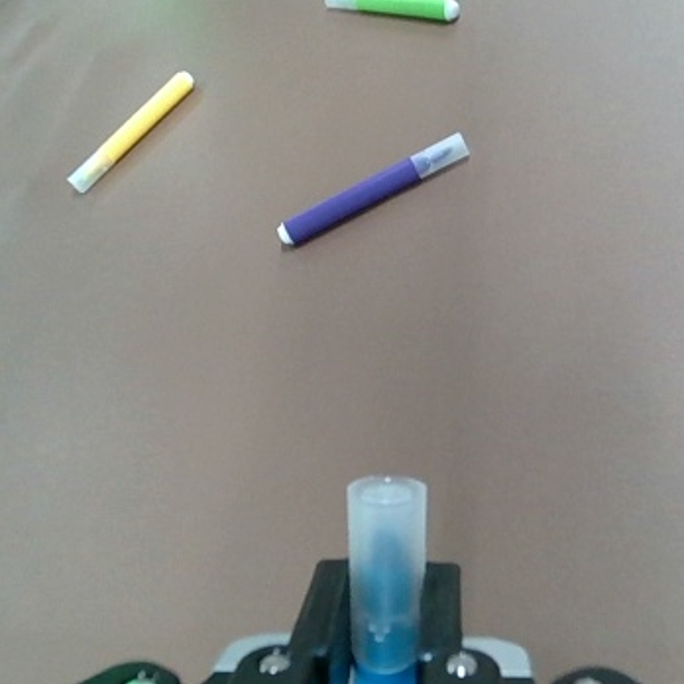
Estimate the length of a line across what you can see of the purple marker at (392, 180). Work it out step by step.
Real size ≈ 13.2 cm
Edge pixels: (280, 239), (465, 143)
Apparent size = √((465 - 280)² + (239 - 143)²) = 208 px
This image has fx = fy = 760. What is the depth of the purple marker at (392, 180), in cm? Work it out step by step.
Depth = focal length · real size / apparent size = 760 · 13.2 / 208 = 48.2 cm
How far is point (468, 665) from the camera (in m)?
0.117
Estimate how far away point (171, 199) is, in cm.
56.0
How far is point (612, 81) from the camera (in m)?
0.482
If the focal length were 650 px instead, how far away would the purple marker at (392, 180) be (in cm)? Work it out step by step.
Depth = focal length · real size / apparent size = 650 · 13.2 / 208 = 41.2 cm
